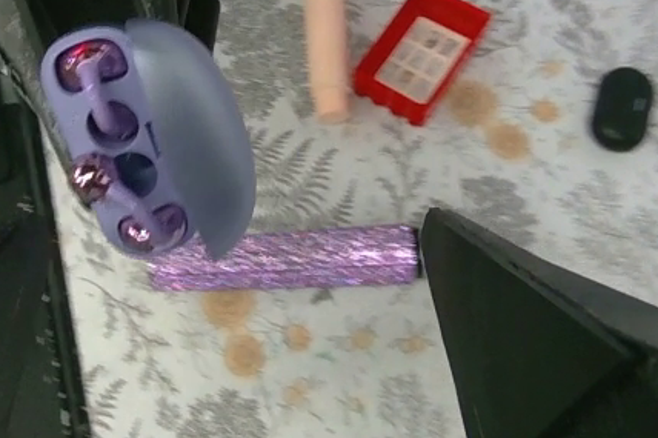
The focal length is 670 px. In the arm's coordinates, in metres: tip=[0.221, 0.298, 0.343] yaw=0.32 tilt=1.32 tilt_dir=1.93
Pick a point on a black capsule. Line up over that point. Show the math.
Black capsule: at (623, 102)
Going straight down, the gripper lands at: (240, 237)
Error right in the picture ≈ 0.234 m
Error up in the picture ≈ 0.182 m
Picture right, in the arm's axes = (cos(yaw), sin(yaw)) = (cos(0.32), sin(0.32)) = (0.949, 0.315)
Picture up, in the arm's axes = (-sin(yaw), cos(yaw)) = (-0.315, 0.949)
Move = error right × picture right + error up × picture up = 0.234 × (0.949, 0.315) + 0.182 × (-0.315, 0.949) = (0.165, 0.246) m
Target = tip + move = (0.221, 0.298) + (0.165, 0.246) = (0.386, 0.544) m
Distance to move = √(0.165² + 0.246²) = 0.296 m
Lined up to begin with (within 0.02 m)? 0.296 ≥ 0.02, so no
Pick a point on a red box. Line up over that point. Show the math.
Red box: at (415, 59)
Going straight down, the gripper lands at: (240, 237)
Error right in the picture ≈ 0.096 m
Error up in the picture ≈ 0.241 m
Picture right, in the arm's axes = (cos(yaw), sin(yaw)) = (cos(0.32), sin(0.32)) = (0.949, 0.315)
Picture up, in the arm's axes = (-sin(yaw), cos(yaw)) = (-0.315, 0.949)
Move = error right × picture right + error up × picture up = 0.096 × (0.949, 0.315) + 0.241 × (-0.315, 0.949) = (0.015, 0.259) m
Target = tip + move = (0.221, 0.298) + (0.015, 0.259) = (0.236, 0.557) m
Distance to move = √(0.015² + 0.259²) = 0.259 m
Lined up to begin with (within 0.02 m)? 0.259 ≥ 0.02, so no
